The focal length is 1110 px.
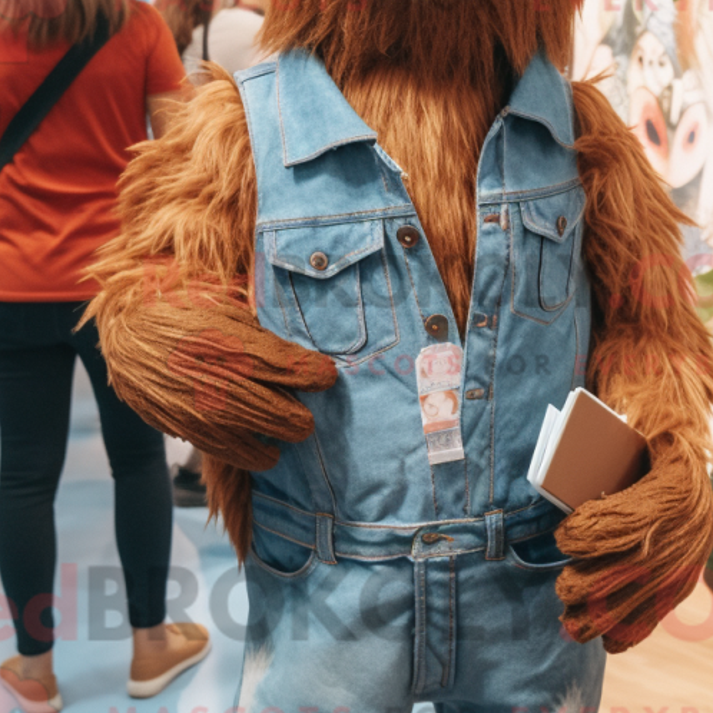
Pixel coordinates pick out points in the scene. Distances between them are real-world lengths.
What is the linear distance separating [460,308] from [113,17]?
1081 mm

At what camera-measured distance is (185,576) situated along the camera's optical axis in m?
2.58

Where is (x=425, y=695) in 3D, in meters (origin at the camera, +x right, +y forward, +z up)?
(0.07, 1.05, -0.31)

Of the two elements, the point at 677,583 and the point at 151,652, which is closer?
the point at 677,583

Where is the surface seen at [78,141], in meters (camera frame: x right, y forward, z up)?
(-0.46, 1.85, 0.36)

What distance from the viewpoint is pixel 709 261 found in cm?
273

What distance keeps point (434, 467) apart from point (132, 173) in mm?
415

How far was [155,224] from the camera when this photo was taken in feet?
3.41

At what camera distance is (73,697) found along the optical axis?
2.09m

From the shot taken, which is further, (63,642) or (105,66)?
(63,642)

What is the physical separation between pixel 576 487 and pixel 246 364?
299 mm

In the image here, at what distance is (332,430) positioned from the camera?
1.00 metres

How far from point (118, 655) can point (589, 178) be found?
5.11 feet

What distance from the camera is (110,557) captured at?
270 cm

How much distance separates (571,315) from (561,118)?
7.5 inches

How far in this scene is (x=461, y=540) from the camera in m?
1.00

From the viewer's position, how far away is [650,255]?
1109 mm

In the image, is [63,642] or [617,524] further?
[63,642]

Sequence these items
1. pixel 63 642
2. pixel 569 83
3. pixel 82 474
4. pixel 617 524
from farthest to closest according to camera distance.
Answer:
1. pixel 82 474
2. pixel 63 642
3. pixel 569 83
4. pixel 617 524

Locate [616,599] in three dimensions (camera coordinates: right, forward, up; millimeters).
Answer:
(223, 956, -208)

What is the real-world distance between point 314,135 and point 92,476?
2458 mm

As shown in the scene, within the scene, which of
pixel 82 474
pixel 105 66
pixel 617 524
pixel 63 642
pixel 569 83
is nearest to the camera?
pixel 617 524

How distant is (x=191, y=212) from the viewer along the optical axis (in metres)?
1.03
